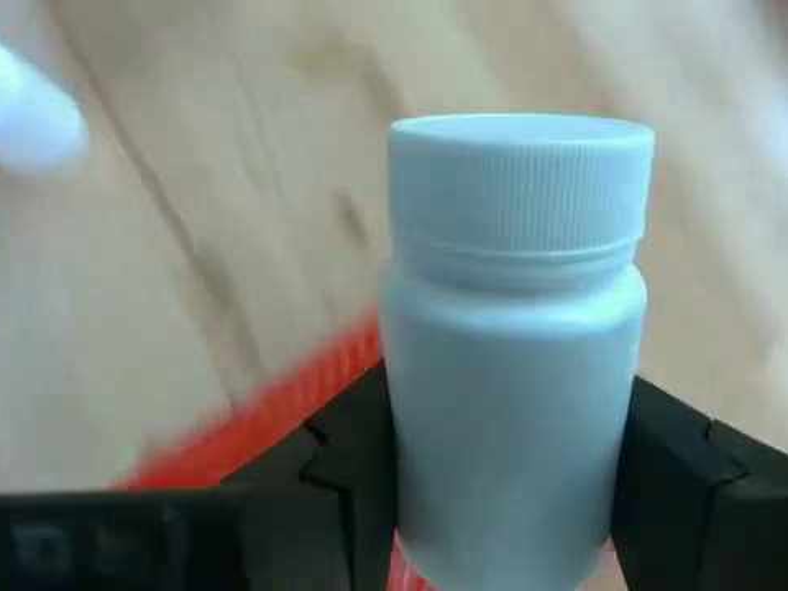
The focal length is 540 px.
* **gripper tip distance to the pill bottle @ 516,329:** 4.9 centimeters
